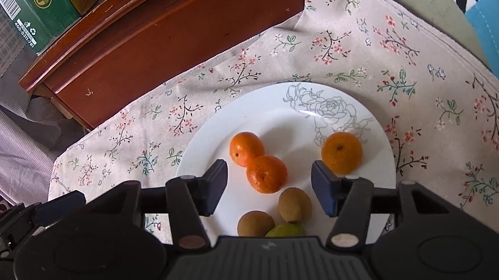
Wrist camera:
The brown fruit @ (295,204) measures 2.6 centimeters across.
